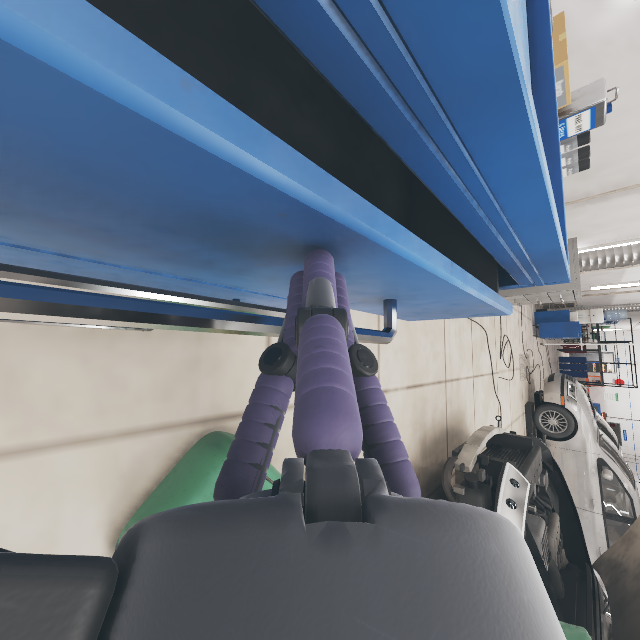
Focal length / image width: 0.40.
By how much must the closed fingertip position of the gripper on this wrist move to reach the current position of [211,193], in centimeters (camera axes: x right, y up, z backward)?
(-3.2, 2.3, 4.5)

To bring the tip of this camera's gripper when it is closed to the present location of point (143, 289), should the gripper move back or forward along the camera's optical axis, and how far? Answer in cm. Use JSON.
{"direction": "forward", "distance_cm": 9.3}

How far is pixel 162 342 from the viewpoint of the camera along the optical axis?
91.7 centimetres

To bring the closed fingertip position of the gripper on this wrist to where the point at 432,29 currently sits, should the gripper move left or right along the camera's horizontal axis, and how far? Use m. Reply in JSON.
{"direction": "right", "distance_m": 0.029}

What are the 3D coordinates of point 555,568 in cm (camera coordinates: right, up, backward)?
(152.0, -160.4, -180.4)

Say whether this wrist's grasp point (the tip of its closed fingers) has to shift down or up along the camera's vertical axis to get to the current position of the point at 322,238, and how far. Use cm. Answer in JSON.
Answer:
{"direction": "up", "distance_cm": 1.9}

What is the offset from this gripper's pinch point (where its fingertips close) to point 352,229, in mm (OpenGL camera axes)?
(13, 20, 23)

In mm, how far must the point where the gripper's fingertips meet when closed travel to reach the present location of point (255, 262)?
43

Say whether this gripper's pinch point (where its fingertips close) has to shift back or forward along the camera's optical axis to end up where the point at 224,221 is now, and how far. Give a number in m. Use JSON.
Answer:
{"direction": "back", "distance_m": 0.027}

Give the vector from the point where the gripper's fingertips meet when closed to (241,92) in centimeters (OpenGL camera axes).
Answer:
(-6.0, 16.1, -8.6)

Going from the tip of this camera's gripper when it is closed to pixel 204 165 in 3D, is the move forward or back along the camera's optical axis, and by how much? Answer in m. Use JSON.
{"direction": "back", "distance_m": 0.058}

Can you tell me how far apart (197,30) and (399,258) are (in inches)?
8.53

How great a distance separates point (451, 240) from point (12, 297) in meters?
0.406

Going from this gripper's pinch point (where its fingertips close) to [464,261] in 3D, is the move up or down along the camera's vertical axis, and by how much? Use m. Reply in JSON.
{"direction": "up", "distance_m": 0.060}

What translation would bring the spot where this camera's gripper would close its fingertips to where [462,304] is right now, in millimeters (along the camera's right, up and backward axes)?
(134, -1, -132)

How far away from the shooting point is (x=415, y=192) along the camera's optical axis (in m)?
0.415

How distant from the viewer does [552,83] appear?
32.6 centimetres

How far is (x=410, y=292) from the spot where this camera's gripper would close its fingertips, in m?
0.111

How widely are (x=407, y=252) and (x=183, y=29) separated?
0.214 metres

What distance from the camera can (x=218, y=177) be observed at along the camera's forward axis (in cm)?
7.7
